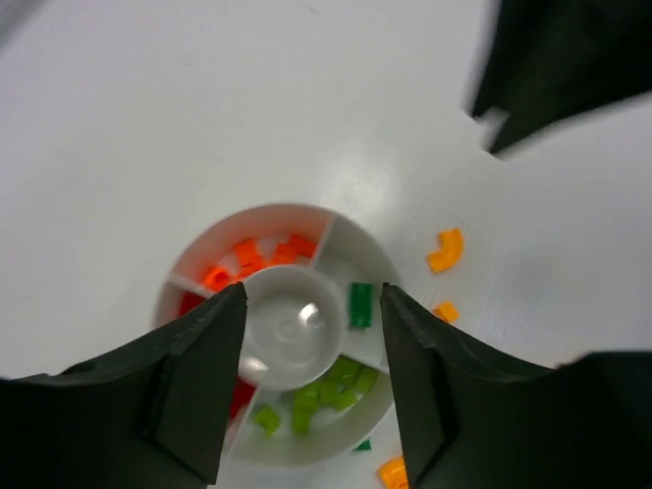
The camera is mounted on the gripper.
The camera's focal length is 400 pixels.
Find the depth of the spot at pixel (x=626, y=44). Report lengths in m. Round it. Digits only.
0.13
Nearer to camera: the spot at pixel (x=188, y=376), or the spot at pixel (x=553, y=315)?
spot at pixel (x=188, y=376)
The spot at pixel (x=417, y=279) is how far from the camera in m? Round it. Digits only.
0.33
